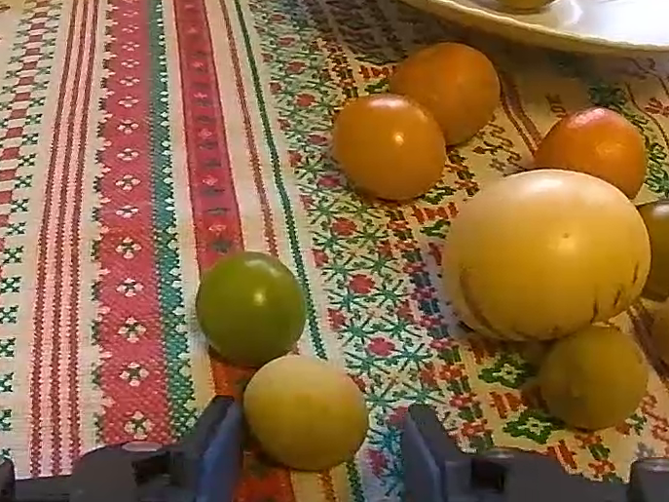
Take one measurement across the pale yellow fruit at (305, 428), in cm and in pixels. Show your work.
Physical span ≈ 2.6 cm
Endpoints: (305, 356), (305, 471)
Apparent span = 471 - 356 = 115 px
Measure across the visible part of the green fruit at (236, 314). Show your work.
Physical span ≈ 2.7 cm
Endpoints: (202, 332), (298, 283)
Apparent span = √((298 - 202)² + (332 - 283)²) = 108 px
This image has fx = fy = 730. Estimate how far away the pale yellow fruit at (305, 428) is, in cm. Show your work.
Depth = focal length × physical span / apparent span = 730 × 2.6 / 115 = 16.5 cm
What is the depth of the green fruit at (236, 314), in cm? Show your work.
Depth = focal length × physical span / apparent span = 730 × 2.7 / 108 = 18.3 cm
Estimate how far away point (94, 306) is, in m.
0.194
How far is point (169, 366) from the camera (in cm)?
18.2
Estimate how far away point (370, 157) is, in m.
0.218
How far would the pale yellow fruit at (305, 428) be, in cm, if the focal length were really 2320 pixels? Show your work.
Depth = focal length × physical span / apparent span = 2320 × 2.6 / 115 = 52.5 cm
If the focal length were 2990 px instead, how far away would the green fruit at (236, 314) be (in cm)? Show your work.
Depth = focal length × physical span / apparent span = 2990 × 2.7 / 108 = 74.8 cm
